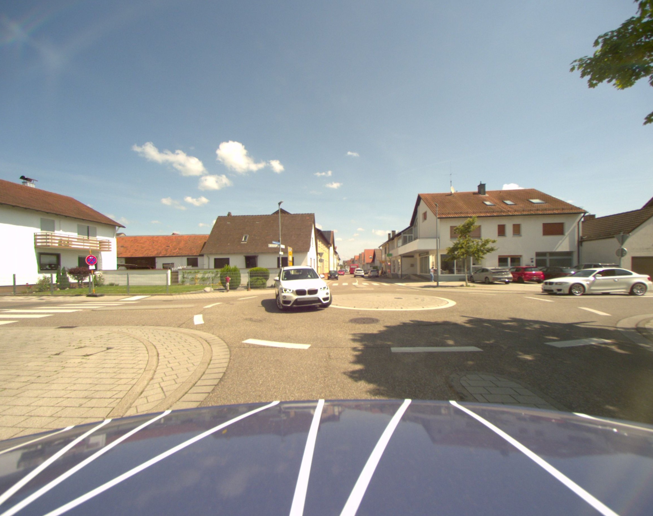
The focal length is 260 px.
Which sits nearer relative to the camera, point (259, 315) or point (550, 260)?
point (259, 315)

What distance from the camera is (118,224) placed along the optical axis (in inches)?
1034

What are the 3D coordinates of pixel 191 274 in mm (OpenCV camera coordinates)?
(-12361, 1534, 23002)

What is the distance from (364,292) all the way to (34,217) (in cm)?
2535

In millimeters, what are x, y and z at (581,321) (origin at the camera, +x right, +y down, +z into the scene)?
(7871, 1964, 7925)

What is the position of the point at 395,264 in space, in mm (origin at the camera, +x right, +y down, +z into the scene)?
(11399, 1208, 42393)

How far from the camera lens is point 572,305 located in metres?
11.1

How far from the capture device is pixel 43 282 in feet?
57.6

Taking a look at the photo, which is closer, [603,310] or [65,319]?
[65,319]

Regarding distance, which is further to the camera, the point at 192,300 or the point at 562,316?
the point at 192,300

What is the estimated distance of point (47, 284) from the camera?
1812 cm

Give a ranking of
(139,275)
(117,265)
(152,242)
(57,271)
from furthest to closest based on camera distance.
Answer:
1. (152,242)
2. (117,265)
3. (139,275)
4. (57,271)

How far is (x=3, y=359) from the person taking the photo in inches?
181

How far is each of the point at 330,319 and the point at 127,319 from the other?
7156mm

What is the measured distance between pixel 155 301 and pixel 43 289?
1140 centimetres

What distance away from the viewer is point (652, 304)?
1133cm

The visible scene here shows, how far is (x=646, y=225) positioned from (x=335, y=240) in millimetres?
52605

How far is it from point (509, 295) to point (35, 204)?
3472 centimetres

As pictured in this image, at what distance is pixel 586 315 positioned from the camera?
8.94m

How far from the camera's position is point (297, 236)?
93.6ft

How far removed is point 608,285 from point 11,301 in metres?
32.1

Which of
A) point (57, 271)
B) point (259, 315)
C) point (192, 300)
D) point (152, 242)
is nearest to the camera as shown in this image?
point (259, 315)

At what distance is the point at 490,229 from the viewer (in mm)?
26397
